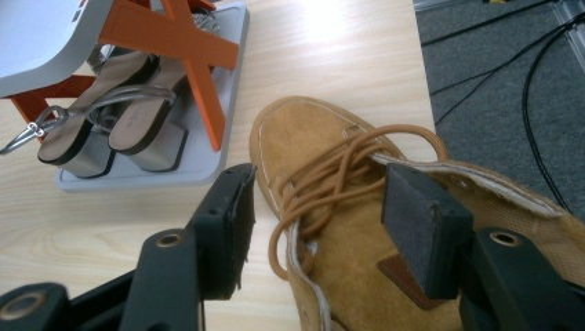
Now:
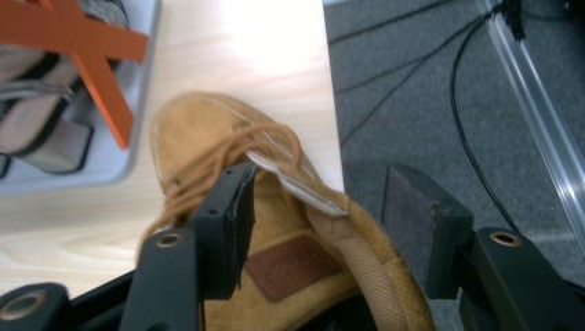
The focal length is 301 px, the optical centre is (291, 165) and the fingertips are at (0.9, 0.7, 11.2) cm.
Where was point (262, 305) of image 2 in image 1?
[416, 312]
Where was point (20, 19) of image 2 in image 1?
[151, 28]
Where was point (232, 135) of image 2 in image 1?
[347, 138]
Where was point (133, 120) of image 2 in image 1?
[225, 124]
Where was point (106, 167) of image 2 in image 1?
[200, 168]
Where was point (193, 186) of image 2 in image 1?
[310, 188]
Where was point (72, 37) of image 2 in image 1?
[187, 46]
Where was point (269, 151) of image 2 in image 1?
[396, 152]
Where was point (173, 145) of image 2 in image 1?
[280, 146]
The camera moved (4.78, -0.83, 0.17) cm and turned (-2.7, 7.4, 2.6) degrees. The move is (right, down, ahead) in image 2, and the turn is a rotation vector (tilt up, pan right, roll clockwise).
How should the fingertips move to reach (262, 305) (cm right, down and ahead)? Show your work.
In image 1: (416, 312)
Lens distortion: small
With the camera's turn undone = (416, 312) rotated by (2.7, -7.4, -2.6) degrees = (376, 284)
Parallax in x = 376 - 262 = 114 px
Pixels from centre = 376 - 291 = 85 px
Depth = (focal length * move right - pixels from centre * move ahead) / parallax = (301 * 4.78 - 85 * 0.17) / 114 = (1438.78 - 14.45) / 114 = 1424.33 / 114 = 12.5 cm
Right of the camera = (x - centre x) * depth / focal length = (262 - 291) * 12.5 / 301 = -1.2 cm
Down from the camera = (y - centre y) * depth / focal length = (305 - 165) * 12.5 / 301 = 5.8 cm
From the fingertips = (right, down, depth) - fingertips = (-1.2, 5.8, 12.5) - (0.9, 0.7, 11.2) = (-2.1, 5.1, 1.3) cm
Would closing now pinch that exact spot? no
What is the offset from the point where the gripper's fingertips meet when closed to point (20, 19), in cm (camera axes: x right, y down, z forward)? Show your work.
In image 1: (151, 28)
Lens distortion: small
With the camera's turn undone = (151, 28) rotated by (2.7, -7.4, -2.6) degrees = (89, 7)
Parallax in x = 89 - 20 = 69 px
Pixels from centre = 89 - 291 = -202 px
Depth = (focal length * move right - pixels from centre * move ahead) / parallax = (301 * 4.78 - (-202) * 0.17) / 69 = (1438.78 - (-34.34)) / 69 = 1473.12 / 69 = 21.3 cm
Right of the camera ~ -19.4 cm
Down from the camera ~ -10.4 cm
From the fingertips = (right, down, depth) - fingertips = (-19.4, -10.4, 21.3) - (0.9, 0.7, 11.2) = (-20.3, -11.1, 10.1) cm
Would closing now pinch that exact spot? no
